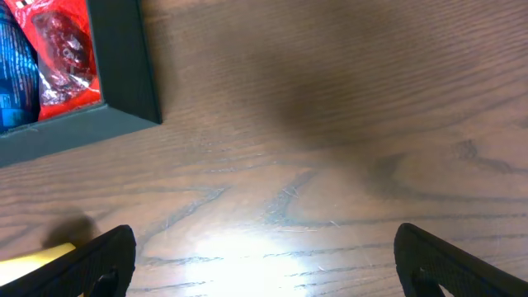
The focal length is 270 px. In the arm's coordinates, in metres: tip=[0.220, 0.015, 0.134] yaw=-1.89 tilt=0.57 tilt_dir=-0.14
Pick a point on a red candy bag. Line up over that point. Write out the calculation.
Red candy bag: at (54, 21)
Where the gripper would land: (280, 207)
Gap right in the picture ≈ -0.192 m
Gap up in the picture ≈ 0.158 m
Picture right, in the arm's axes = (cos(yaw), sin(yaw)) = (cos(-1.89), sin(-1.89)) = (-0.314, -0.949)
Picture up, in the arm's axes = (-sin(yaw), cos(yaw)) = (0.949, -0.314)
Move = gap right × picture right + gap up × picture up = -0.192 × (-0.314, -0.949) + 0.158 × (0.949, -0.314) = (0.210, 0.133) m
Goal = tip + move = (0.220, 0.015) + (0.210, 0.133) = (0.430, 0.148) m
Length of the move = √(0.210² + 0.133²) = 0.249 m
Lined up to begin with (within 0.02 m)? 0.249 ≥ 0.02, so no
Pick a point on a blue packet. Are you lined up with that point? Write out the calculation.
Blue packet: at (19, 69)
Where the gripper would land: (280, 207)
Gap right in the picture ≈ -0.246 m
Gap up in the picture ≈ 0.126 m
Picture right, in the arm's axes = (cos(yaw), sin(yaw)) = (cos(-1.89), sin(-1.89)) = (-0.314, -0.949)
Picture up, in the arm's axes = (-sin(yaw), cos(yaw)) = (0.949, -0.314)
Move = gap right × picture right + gap up × picture up = -0.246 × (-0.314, -0.949) + 0.126 × (0.949, -0.314) = (0.197, 0.194) m
Goal = tip + move = (0.220, 0.015) + (0.197, 0.194) = (0.417, 0.209) m
Length of the move = √(0.197² + 0.194²) = 0.276 m
Lined up (within 0.02 m)? 0.276 ≥ 0.02, so no
